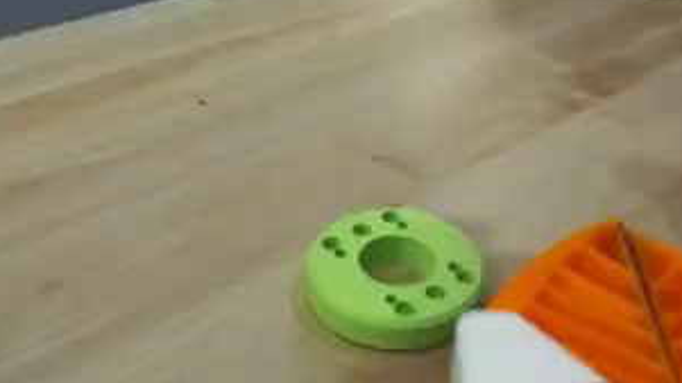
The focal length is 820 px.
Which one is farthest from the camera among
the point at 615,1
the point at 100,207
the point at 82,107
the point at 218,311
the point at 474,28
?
the point at 615,1

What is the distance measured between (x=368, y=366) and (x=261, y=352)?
49 millimetres

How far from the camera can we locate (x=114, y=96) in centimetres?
56.3

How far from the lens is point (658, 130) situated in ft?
1.826

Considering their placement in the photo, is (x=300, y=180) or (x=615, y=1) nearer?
(x=300, y=180)

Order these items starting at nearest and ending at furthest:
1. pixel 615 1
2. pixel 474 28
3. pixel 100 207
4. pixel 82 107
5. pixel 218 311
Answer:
pixel 218 311 < pixel 100 207 < pixel 82 107 < pixel 474 28 < pixel 615 1

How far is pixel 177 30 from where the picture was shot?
0.645 meters

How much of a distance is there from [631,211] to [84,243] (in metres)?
0.308

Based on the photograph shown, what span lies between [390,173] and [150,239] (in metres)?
0.147

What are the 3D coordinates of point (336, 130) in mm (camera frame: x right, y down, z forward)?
(-2, -39, 540)

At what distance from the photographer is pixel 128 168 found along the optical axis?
0.499m

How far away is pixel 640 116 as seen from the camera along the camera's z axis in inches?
22.55

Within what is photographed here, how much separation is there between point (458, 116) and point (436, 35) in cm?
12.5

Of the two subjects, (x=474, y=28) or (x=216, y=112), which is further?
(x=474, y=28)

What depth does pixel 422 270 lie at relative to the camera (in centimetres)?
41.8

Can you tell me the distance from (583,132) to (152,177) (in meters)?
0.281

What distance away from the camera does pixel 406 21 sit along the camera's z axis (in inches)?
26.78

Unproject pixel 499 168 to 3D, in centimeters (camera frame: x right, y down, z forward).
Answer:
(10.0, -1.4, 51.3)

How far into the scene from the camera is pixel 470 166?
0.512 meters

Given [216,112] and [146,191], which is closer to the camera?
[146,191]

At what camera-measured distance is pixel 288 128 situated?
540 mm

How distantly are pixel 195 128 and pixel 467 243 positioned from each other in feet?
0.677

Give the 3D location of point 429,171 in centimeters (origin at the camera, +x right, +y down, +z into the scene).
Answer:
(5.5, -1.3, 50.8)
